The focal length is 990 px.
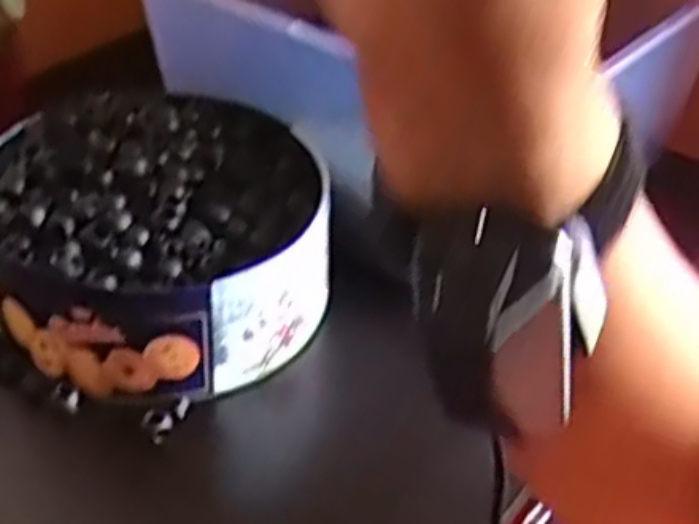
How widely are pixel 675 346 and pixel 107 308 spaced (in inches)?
10.49

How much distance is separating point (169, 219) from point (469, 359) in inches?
11.74

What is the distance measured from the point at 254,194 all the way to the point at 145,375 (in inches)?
4.65

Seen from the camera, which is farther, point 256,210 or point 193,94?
point 193,94

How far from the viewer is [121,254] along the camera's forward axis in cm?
47.5

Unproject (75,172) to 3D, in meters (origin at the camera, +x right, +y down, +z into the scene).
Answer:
(-0.141, -0.046, 0.510)

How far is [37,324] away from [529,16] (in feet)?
1.13

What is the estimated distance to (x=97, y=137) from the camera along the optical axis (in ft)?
1.75

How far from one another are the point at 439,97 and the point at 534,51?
2.5 centimetres

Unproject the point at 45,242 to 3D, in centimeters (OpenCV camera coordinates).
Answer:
(-14.5, -0.9, 47.3)

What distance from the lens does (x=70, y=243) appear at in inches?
18.57

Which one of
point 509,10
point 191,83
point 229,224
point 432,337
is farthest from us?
point 191,83

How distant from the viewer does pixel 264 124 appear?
580 mm

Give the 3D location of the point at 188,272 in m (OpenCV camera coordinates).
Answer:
(-0.079, 0.005, 0.483)

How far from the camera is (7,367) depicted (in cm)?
50.3

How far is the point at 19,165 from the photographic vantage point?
0.52 m

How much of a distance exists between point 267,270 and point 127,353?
0.253 ft

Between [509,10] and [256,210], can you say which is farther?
[256,210]

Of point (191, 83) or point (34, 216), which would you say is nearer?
point (34, 216)

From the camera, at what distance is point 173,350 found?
47.4cm

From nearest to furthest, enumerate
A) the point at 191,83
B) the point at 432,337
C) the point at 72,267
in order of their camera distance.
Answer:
the point at 432,337
the point at 72,267
the point at 191,83

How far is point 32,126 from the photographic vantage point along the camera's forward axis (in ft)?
1.80

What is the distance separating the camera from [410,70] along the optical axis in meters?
0.22
